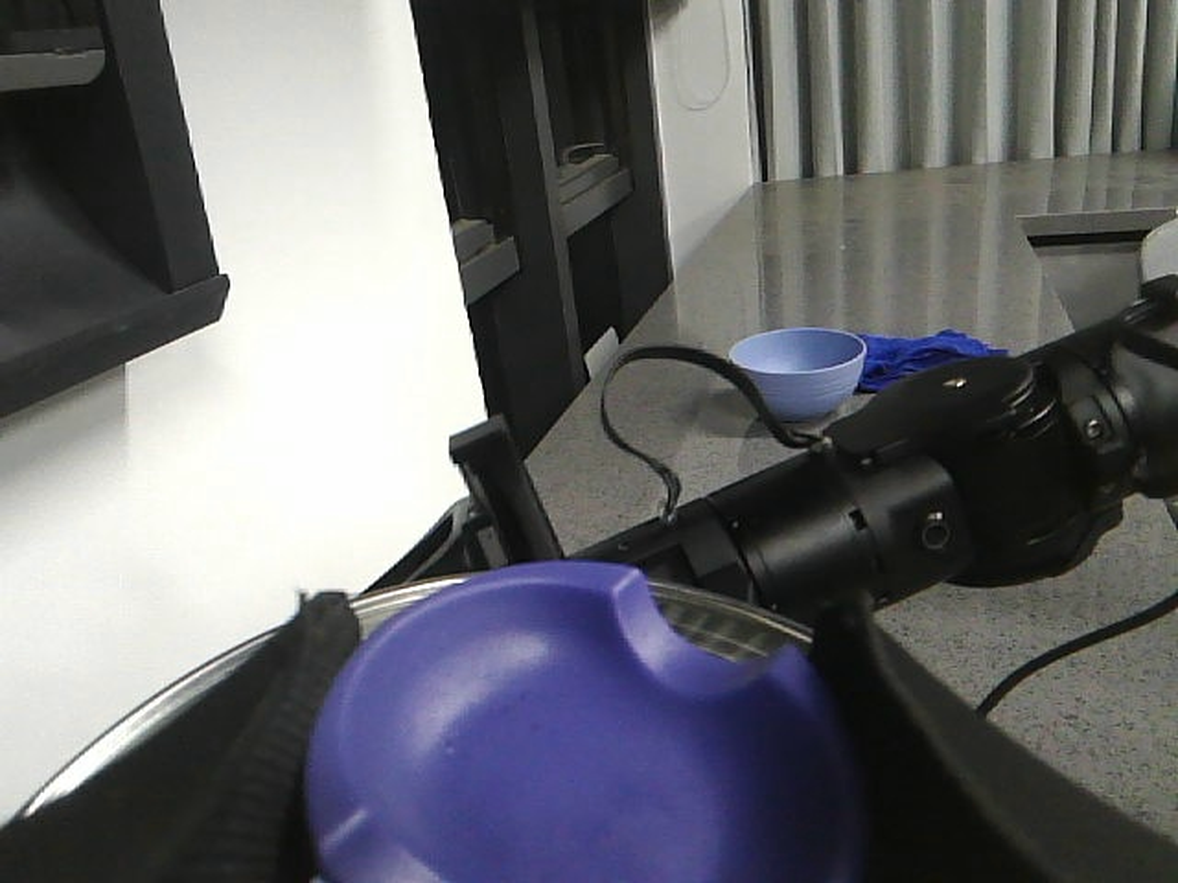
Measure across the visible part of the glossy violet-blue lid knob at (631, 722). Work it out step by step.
Real size ≈ 4.9 cm
Opposite edges: (317, 722), (836, 722)
Size in pixels = 836 - 317 = 519 px
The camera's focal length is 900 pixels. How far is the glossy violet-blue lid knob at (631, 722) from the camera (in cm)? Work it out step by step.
Distance = focal length · real size / size in pixels = 900 · 4.9 / 519 = 8.5 cm
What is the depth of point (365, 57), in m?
0.662
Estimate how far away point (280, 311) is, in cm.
58.2
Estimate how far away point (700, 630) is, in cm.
22.0
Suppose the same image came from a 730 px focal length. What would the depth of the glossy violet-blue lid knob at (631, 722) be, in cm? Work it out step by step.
Distance = focal length · real size / size in pixels = 730 · 4.9 / 519 = 6.9 cm
